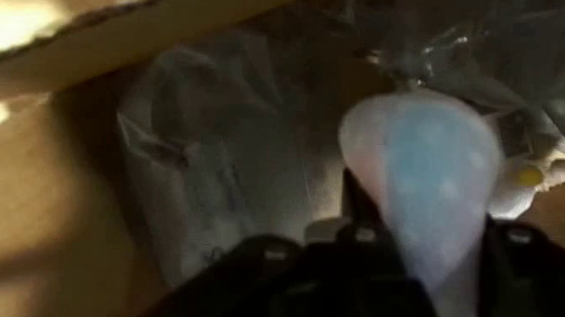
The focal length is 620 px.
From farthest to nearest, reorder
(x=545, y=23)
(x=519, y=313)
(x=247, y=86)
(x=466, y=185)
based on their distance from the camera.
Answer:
(x=247, y=86)
(x=545, y=23)
(x=466, y=185)
(x=519, y=313)

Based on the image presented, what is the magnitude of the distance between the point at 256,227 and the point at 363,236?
0.11 m

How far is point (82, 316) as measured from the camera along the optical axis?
0.21m

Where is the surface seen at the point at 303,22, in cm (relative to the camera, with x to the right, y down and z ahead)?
(1.1, -6.9, 31.5)

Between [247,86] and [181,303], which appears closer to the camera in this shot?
[181,303]

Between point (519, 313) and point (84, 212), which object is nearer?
point (519, 313)

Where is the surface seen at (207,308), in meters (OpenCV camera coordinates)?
(-0.012, 0.025, 0.104)

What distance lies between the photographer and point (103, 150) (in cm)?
24.1

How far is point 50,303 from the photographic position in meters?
0.20

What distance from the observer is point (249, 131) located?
0.765 feet

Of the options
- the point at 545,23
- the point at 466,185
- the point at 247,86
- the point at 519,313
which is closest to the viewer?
the point at 519,313

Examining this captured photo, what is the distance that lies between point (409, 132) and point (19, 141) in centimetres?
13.1

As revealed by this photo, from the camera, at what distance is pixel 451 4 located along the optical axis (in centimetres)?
22.0

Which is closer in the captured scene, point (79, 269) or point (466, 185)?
point (466, 185)

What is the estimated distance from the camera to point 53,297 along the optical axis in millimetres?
204

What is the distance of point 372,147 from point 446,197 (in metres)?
0.02

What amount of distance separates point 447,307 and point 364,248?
0.085ft

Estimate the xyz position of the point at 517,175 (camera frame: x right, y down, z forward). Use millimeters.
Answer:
(117, 8, 309)

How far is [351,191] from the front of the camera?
0.15 meters

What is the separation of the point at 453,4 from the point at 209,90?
3.64 inches

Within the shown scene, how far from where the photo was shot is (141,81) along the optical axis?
0.735 ft

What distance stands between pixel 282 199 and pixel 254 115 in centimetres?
3.4

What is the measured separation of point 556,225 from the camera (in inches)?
12.39
